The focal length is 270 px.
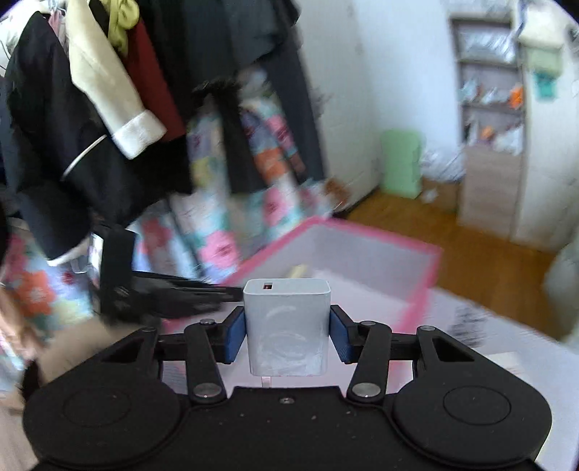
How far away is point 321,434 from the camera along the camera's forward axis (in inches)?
1.74

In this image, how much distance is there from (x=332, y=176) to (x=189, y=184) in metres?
1.379

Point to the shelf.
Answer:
(489,109)

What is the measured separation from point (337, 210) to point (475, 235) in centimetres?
102.2

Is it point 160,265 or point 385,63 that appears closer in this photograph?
point 160,265

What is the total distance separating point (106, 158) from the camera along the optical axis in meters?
0.465

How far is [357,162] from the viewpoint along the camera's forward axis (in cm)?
205.9

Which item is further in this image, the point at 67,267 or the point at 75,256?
the point at 67,267

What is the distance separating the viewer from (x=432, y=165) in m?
1.746

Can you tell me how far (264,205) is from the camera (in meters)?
1.125

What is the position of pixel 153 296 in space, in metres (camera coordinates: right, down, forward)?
(-0.120, 0.040, 0.222)

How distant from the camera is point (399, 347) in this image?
86mm

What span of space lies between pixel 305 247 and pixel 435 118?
1954 mm

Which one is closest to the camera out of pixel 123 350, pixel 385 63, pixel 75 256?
pixel 123 350

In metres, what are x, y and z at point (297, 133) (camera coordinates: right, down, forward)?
(0.044, -0.442, 0.938)

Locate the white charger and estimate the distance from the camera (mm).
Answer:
[288, 326], 122 mm

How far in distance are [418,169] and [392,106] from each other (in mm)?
571

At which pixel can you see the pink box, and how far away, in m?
(362, 250), 0.374 m

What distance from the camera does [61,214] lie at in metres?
0.457

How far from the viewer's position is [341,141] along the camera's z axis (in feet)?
6.061
